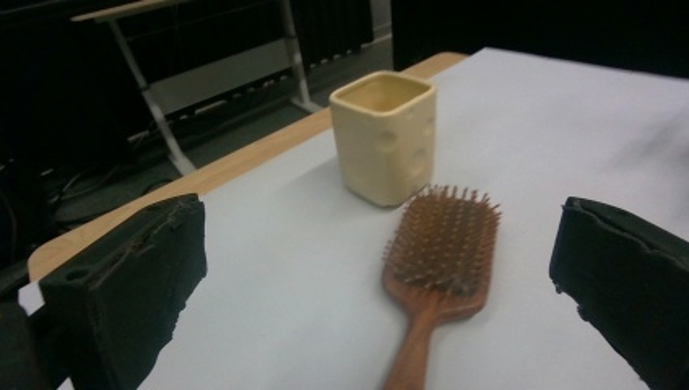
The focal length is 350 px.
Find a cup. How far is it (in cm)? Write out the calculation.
Pixel: (385, 101)
Endpoints: (383, 72), (383, 205)
Span in pixels = 205 - 72 = 133 px
Physical span ~ 14.0 cm
Distance from the camera = focal length * physical span / span in pixels = 350 * 14.0 / 133 = 36.8 cm
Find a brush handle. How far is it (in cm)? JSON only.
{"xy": [415, 356], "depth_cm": 23.2}
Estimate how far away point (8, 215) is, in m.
1.230
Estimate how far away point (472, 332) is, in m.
0.259
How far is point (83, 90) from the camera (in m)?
1.370
